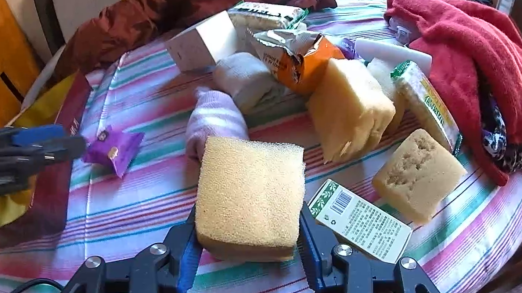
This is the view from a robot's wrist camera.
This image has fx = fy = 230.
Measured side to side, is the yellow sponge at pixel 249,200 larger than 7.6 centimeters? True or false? False
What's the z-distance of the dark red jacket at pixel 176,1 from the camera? Approximately 35.3 centimeters
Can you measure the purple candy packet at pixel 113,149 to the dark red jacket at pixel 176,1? Approximately 32.0 centimeters
